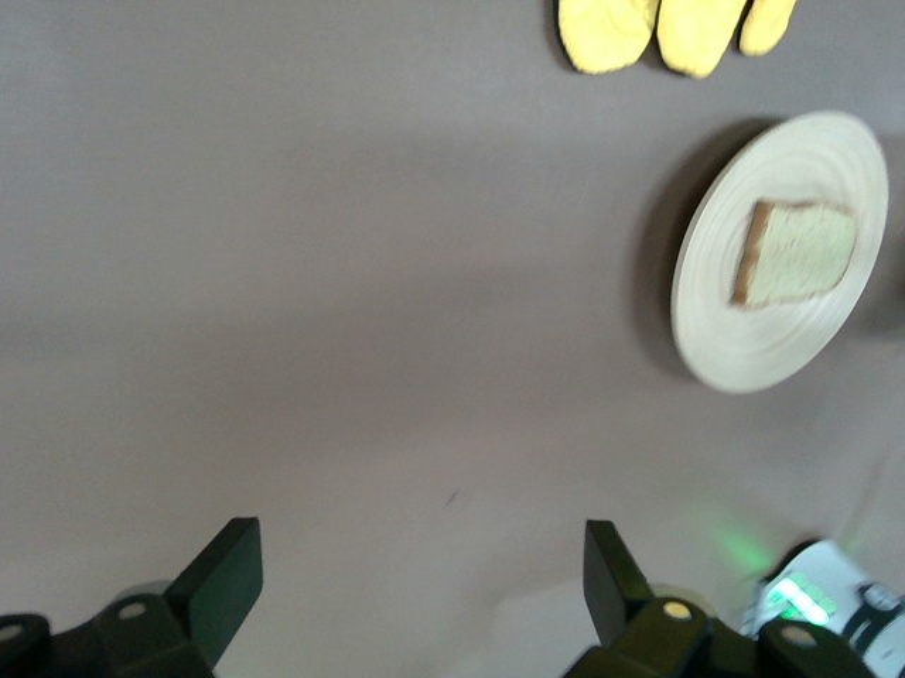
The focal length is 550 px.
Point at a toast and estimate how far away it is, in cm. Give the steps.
Location: (799, 254)
Opposite edges: (785, 302), (809, 204)
Span in pixels = √((809 − 785)² + (302 − 204)²) = 101 px
Physical span ≈ 10.8 cm
Depth = focal length × physical span ÷ span in pixels = 550 × 10.8 ÷ 101 = 58.8 cm
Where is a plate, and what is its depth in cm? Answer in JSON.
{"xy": [736, 339], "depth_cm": 62.6}
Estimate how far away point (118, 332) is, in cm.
39.5
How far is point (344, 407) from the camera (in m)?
0.49
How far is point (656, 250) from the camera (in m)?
0.56
